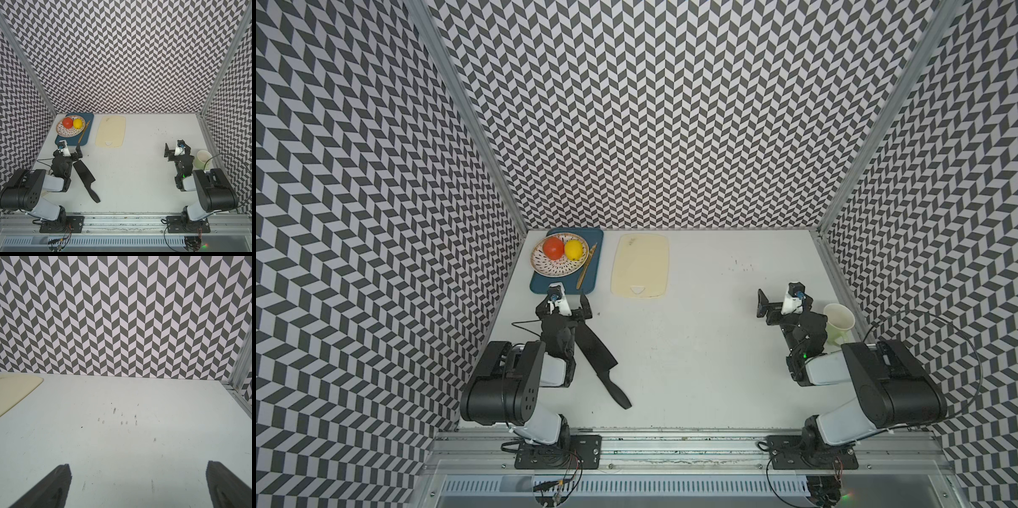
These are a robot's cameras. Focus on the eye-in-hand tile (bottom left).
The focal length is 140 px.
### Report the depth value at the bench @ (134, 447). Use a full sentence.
The bench @ (134, 447) is at a depth of 259 mm.

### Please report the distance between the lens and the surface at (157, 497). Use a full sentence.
The camera's distance to the surface at (157, 497) comes out to 195 mm.

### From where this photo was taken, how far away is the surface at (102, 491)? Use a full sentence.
The range from the camera to the surface at (102, 491) is 197 mm.

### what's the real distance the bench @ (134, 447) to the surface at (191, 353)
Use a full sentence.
As the crow flies, the bench @ (134, 447) to the surface at (191, 353) is 336 mm.

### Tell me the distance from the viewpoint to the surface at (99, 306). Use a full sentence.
In this image, the depth of the surface at (99, 306) is roughly 403 mm.

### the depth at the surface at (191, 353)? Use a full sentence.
From the lens, the surface at (191, 353) is about 454 mm away.

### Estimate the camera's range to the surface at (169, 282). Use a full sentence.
From the viewpoint of this photo, the surface at (169, 282) is 371 mm away.

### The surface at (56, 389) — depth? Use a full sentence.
In this image, the depth of the surface at (56, 389) is roughly 421 mm.

